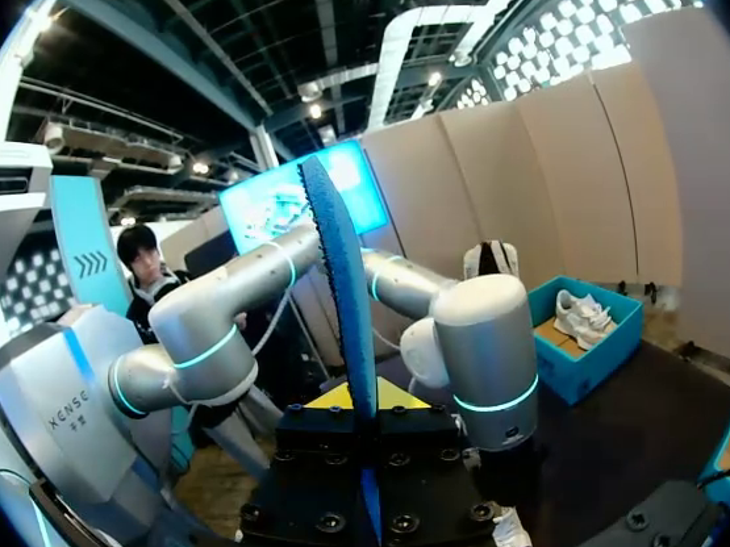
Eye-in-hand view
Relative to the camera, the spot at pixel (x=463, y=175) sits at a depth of 199 centimetres.
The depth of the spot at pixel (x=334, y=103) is 470 centimetres.
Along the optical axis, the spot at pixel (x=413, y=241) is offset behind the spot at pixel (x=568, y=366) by 167 centimetres.
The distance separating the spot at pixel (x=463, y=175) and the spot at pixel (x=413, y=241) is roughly 67 centimetres.
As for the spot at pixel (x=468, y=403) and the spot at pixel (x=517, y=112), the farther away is the spot at pixel (x=517, y=112).
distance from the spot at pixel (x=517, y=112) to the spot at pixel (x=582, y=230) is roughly 117 centimetres
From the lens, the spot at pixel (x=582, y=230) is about 182 centimetres away.
